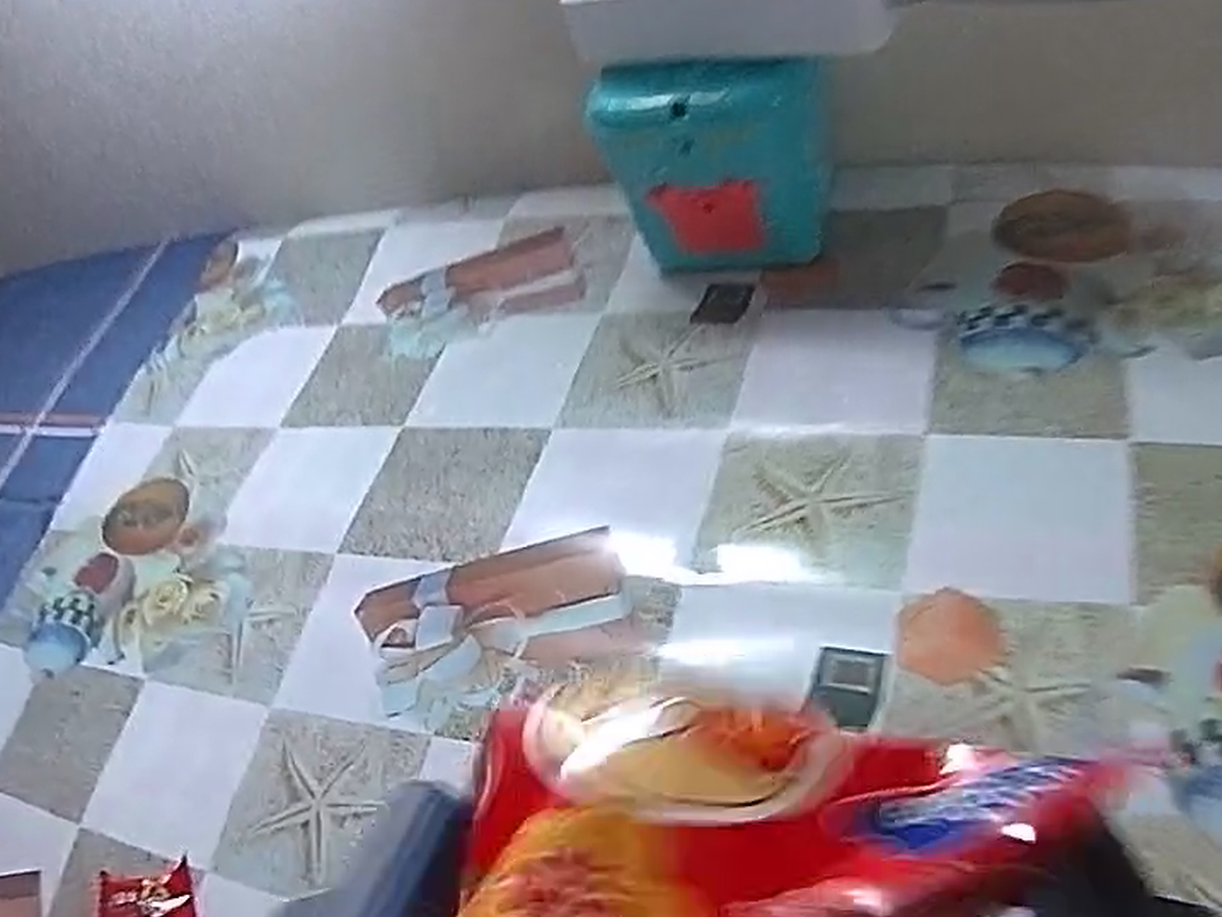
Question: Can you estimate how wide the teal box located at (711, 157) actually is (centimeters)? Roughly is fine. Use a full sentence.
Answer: The teal box located at (711, 157) has a width of 8 centimeters.

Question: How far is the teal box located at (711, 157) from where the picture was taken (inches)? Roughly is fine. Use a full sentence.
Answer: The range from the camera to the teal box located at (711, 157) is 14 inches.

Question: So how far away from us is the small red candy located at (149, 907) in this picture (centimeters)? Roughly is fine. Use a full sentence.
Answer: The distance between the lens and the small red candy located at (149, 907) is 27 centimeters.

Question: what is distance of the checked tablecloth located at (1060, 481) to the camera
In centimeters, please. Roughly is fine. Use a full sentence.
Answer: Looking through the camera, the checked tablecloth located at (1060, 481) is about 31 centimeters away.

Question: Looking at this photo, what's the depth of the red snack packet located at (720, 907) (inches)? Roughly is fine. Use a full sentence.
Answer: The z-distance from the camera to the red snack packet located at (720, 907) is 4 inches.

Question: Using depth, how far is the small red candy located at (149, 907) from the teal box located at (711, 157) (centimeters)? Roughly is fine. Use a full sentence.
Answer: The small red candy located at (149, 907) and the teal box located at (711, 157) are 31 centimeters apart.

